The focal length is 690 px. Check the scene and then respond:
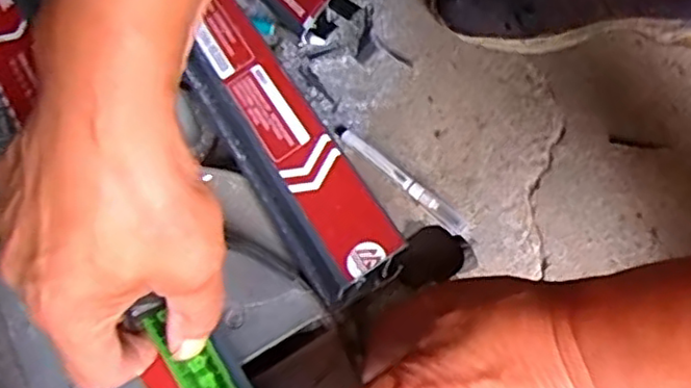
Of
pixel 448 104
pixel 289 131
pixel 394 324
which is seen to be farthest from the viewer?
pixel 448 104

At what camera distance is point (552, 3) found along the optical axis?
0.561 metres

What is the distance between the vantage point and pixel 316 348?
371mm

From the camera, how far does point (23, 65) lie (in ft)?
1.479

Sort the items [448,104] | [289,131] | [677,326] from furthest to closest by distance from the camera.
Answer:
[448,104], [289,131], [677,326]

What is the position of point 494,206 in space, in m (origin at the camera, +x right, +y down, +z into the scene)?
(0.115, 0.010, 0.527)

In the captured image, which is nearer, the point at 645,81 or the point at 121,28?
the point at 121,28

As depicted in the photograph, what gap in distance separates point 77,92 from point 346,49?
388mm

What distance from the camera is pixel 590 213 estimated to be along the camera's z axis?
0.518 meters

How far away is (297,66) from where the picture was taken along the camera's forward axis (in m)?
0.606

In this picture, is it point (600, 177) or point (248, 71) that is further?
point (600, 177)

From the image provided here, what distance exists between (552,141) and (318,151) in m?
0.228

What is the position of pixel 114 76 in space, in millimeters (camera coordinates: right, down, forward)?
(-79, -41, 244)

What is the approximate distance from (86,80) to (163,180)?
0.147 ft

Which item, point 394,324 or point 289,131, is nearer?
point 394,324

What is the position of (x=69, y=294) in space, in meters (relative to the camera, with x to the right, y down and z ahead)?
(-0.106, 0.039, 0.278)

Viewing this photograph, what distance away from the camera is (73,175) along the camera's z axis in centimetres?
25.8

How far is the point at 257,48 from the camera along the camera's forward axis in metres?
0.449

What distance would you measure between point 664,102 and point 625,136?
0.172ft

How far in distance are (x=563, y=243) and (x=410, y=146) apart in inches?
5.62

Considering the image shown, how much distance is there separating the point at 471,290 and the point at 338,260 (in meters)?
0.089

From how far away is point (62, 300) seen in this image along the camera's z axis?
0.914 feet

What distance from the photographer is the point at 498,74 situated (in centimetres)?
58.9
